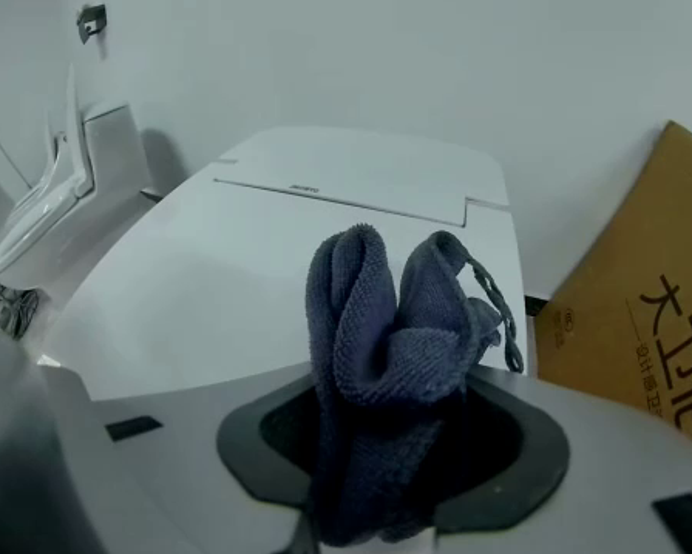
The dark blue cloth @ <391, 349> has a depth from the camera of 3 inches.
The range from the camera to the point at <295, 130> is 14 inches.
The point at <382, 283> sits 3 inches from the camera.
